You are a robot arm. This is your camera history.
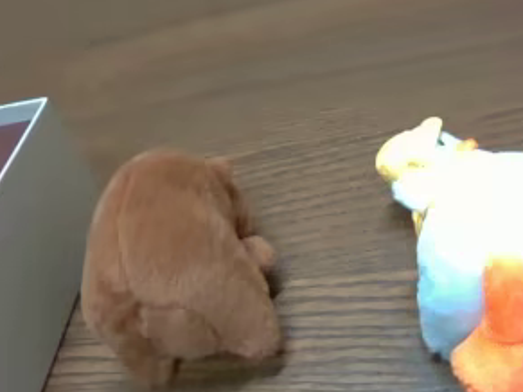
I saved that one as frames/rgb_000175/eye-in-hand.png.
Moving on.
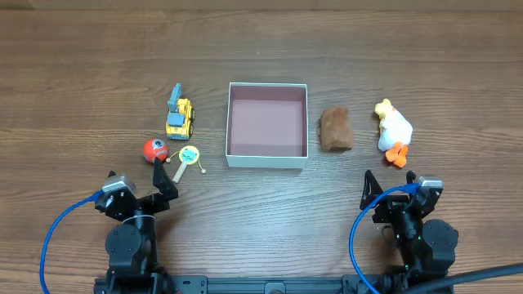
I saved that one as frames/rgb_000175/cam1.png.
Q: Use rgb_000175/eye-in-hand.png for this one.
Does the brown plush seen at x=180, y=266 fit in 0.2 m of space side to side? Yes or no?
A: Yes
